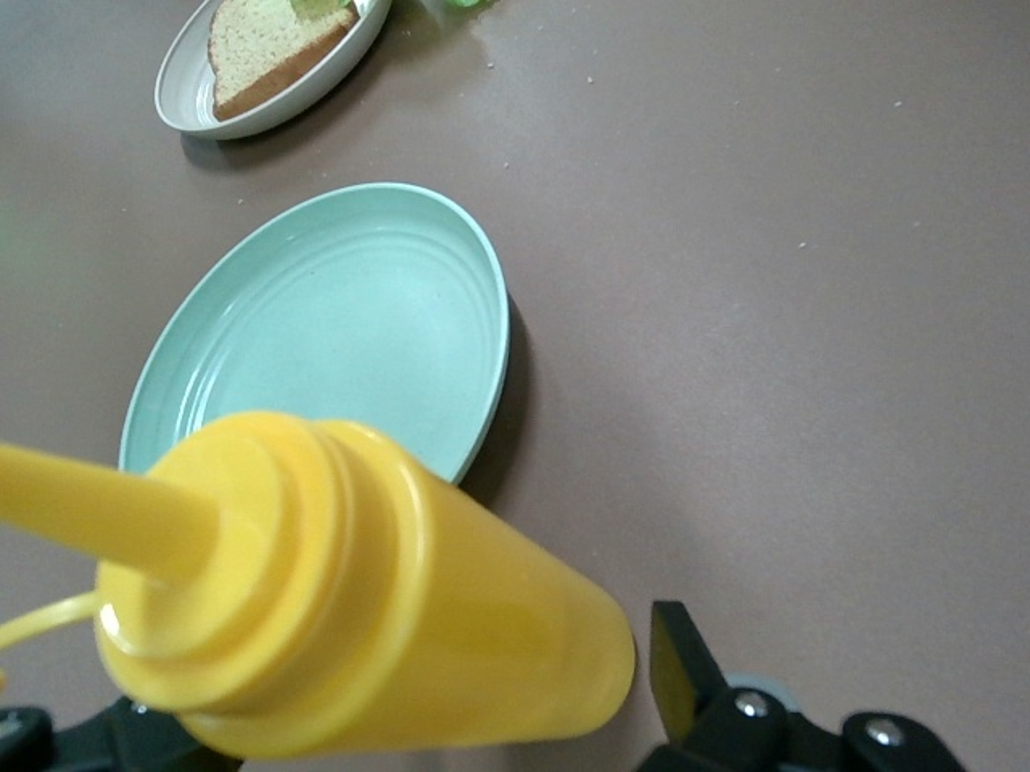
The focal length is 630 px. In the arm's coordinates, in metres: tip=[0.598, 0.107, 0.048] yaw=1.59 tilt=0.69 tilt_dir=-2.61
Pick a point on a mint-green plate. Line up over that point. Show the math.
Mint-green plate: at (359, 309)
Where the gripper would land: (544, 632)
Error right in the picture: about -0.085 m
Error up in the picture: about 0.149 m
Picture right, in the arm's axes = (cos(yaw), sin(yaw)) = (cos(1.59), sin(1.59)) = (-0.019, 1.000)
Picture up, in the arm's axes = (-sin(yaw), cos(yaw)) = (-1.000, -0.019)
Move = error right * picture right + error up * picture up = -0.085 * (-0.019, 1.000) + 0.149 * (-1.000, -0.019) = (-0.147, -0.088) m
Goal = tip + move = (0.598, 0.107) + (-0.147, -0.088) = (0.451, 0.019) m
Distance to move = sqrt((-0.147)^2 + (-0.088)^2) = 0.171 m
Lined up before moving (within 0.02 m)? 0.171 >= 0.02, so no
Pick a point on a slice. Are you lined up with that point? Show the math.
Slice: at (266, 44)
Where the gripper would land: (544, 632)
Error right in the picture: about -0.177 m
Error up in the picture: about 0.381 m
Picture right, in the arm's axes = (cos(yaw), sin(yaw)) = (cos(1.59), sin(1.59)) = (-0.019, 1.000)
Picture up, in the arm's axes = (-sin(yaw), cos(yaw)) = (-1.000, -0.019)
Move = error right * picture right + error up * picture up = -0.177 * (-0.019, 1.000) + 0.381 * (-1.000, -0.019) = (-0.378, -0.184) m
Goal = tip + move = (0.598, 0.107) + (-0.378, -0.184) = (0.220, -0.077) m
Distance to move = sqrt((-0.378)^2 + (-0.184)^2) = 0.420 m
Lined up (within 0.02 m)? 0.420 >= 0.02, so no
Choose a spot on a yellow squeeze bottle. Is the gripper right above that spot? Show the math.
Yellow squeeze bottle: at (306, 595)
Where the gripper would land: (544, 632)
Error right in the picture: about 0.027 m, ignoring height (the point only appears left of the landing spot because of the viewpoint)
Error up in the picture: about -0.010 m, ignoring height (the point only appears above the landing spot because of the viewpoint)
Picture right, in the arm's axes = (cos(yaw), sin(yaw)) = (cos(1.59), sin(1.59)) = (-0.019, 1.000)
Picture up, in the arm's axes = (-sin(yaw), cos(yaw)) = (-1.000, -0.019)
Move = error right * picture right + error up * picture up = 0.027 * (-0.019, 1.000) + (-0.010) * (-1.000, -0.019) = (0.009, 0.027) m
Goal = tip + move = (0.598, 0.107) + (0.009, 0.027) = (0.607, 0.134) m
Distance to move = sqrt(0.009^2 + 0.027^2) = 0.028 m
Lined up (within 0.02 m)? 0.028 >= 0.02, so no
